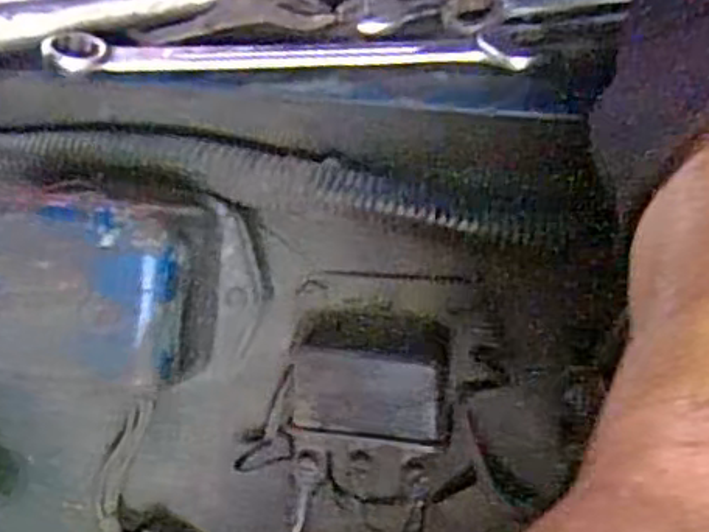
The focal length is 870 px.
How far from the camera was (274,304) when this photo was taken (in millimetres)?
298

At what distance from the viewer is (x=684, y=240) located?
0.562ft

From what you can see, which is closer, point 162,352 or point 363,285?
point 162,352

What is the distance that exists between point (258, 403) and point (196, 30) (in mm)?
134

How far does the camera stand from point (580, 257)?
26.9 cm

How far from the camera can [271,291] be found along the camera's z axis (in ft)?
0.976

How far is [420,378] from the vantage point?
0.867 ft

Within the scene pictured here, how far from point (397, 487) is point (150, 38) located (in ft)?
0.586

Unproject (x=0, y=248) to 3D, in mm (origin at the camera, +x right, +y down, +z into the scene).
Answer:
(-98, -5, 237)

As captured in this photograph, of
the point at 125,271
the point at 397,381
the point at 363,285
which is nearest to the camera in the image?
the point at 125,271

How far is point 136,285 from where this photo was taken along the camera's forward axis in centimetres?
23.1

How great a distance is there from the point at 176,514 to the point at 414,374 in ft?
0.345

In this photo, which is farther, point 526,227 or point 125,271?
point 526,227

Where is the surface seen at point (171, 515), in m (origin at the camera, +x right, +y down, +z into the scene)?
(-0.064, 0.088, 0.304)

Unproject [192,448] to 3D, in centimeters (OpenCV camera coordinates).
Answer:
(-5.7, 6.4, 30.4)

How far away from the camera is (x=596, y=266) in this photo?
266 millimetres

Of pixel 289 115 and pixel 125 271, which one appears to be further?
pixel 289 115

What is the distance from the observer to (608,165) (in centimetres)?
26.6

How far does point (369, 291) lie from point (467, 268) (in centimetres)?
3.4

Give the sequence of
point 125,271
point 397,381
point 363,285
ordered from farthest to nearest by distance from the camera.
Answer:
point 363,285 → point 397,381 → point 125,271

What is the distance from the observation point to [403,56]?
29.8cm

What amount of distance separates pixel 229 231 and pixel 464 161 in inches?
3.14

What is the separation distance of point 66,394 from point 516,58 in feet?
0.629
